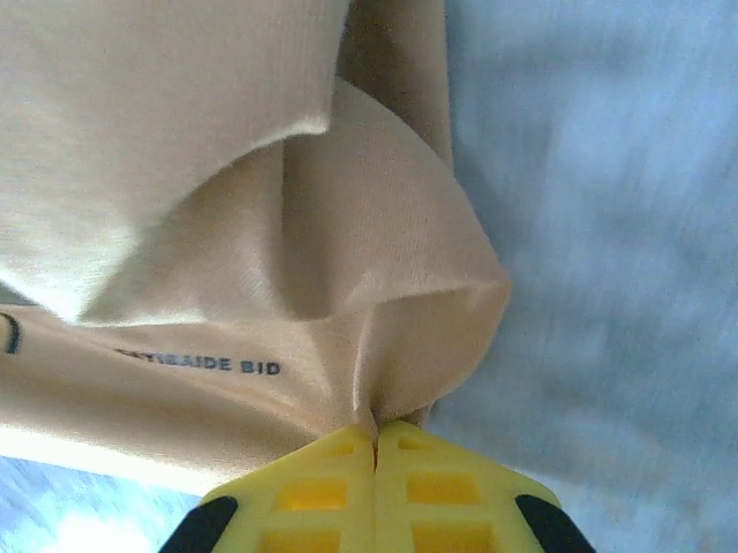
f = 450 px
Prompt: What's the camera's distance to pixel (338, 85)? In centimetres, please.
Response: 6.8 centimeters.

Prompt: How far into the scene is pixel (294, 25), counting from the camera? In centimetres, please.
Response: 5.6 centimeters.

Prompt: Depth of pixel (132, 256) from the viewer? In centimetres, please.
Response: 6.9 centimeters.

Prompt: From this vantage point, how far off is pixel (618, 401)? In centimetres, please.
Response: 8.1 centimeters.

